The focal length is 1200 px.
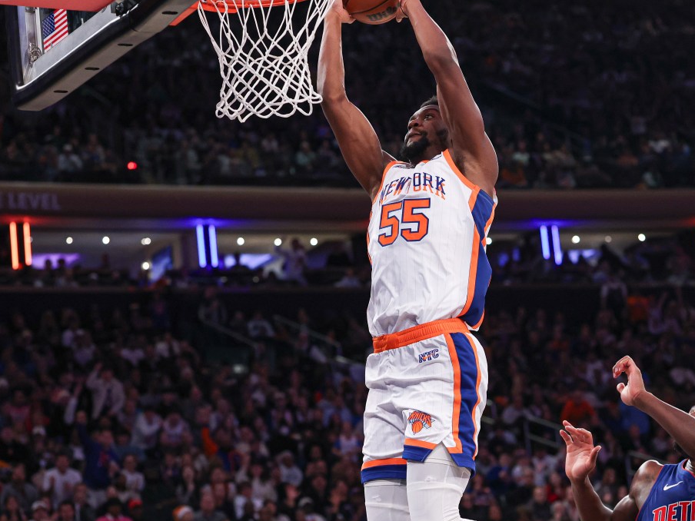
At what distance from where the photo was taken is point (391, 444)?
4.66 metres

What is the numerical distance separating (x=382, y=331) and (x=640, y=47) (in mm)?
24869

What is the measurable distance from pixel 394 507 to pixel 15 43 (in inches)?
141

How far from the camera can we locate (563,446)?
18124 mm

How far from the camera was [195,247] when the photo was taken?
79.0 ft

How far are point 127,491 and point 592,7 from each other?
810 inches

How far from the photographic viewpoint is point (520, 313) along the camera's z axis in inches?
869

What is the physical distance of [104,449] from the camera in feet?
48.6

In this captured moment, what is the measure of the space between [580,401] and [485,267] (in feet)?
45.4

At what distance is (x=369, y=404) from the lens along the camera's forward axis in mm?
4802

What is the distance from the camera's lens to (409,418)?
14.9 feet

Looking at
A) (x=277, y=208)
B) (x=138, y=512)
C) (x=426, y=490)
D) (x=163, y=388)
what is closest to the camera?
(x=426, y=490)

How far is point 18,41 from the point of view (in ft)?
21.8

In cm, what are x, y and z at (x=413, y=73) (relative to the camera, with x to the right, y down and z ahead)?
(141, -401, 2558)

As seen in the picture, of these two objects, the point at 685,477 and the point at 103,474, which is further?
the point at 103,474

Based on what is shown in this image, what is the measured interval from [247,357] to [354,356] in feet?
5.97

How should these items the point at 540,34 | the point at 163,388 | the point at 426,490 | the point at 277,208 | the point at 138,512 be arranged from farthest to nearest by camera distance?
the point at 540,34 > the point at 277,208 > the point at 163,388 > the point at 138,512 > the point at 426,490

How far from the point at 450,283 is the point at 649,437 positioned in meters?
14.6

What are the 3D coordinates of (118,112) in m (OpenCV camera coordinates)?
(-4.19, -2.70, 22.04)

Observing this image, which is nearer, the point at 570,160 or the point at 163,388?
the point at 163,388

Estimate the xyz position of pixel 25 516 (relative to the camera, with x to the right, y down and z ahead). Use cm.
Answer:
(-343, 274, 1292)

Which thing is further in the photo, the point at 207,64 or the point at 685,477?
the point at 207,64

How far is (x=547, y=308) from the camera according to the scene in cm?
2344
